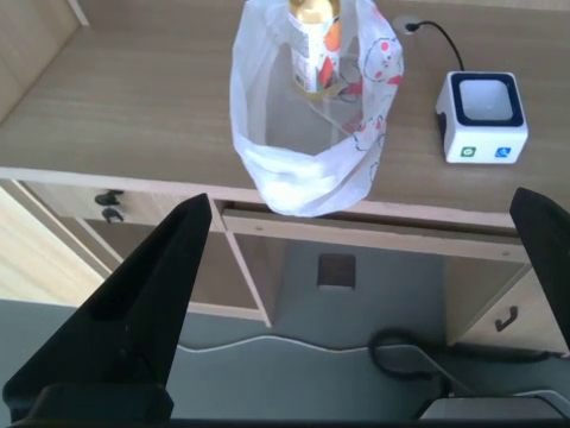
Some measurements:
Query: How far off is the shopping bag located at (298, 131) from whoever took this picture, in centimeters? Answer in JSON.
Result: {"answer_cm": 54}
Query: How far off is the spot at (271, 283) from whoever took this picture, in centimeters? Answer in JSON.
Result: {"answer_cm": 104}
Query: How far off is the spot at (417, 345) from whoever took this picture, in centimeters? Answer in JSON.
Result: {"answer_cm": 105}
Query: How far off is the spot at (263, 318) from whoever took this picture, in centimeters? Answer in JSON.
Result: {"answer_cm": 104}
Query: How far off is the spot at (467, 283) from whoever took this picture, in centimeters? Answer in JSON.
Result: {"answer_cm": 90}
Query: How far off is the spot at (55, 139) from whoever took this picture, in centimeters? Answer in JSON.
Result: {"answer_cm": 57}
